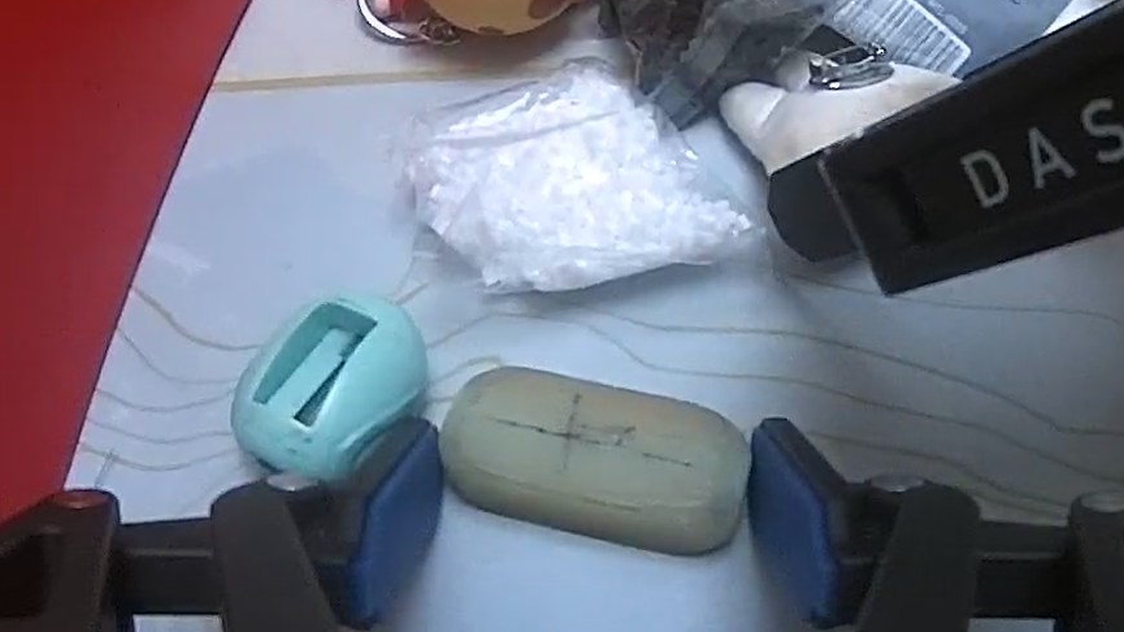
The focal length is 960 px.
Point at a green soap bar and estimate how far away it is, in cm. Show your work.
Location: (590, 458)
Edge pixels: (578, 531), (609, 386)
Span in the image = √((609 − 578)² + (531 − 386)²) = 148 px
True span ≈ 2.4 cm
Depth = focal length × true span ÷ span in the image = 960 × 2.4 ÷ 148 = 15.6 cm
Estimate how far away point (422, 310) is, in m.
0.179
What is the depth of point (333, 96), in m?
0.215
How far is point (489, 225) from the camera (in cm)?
18.2
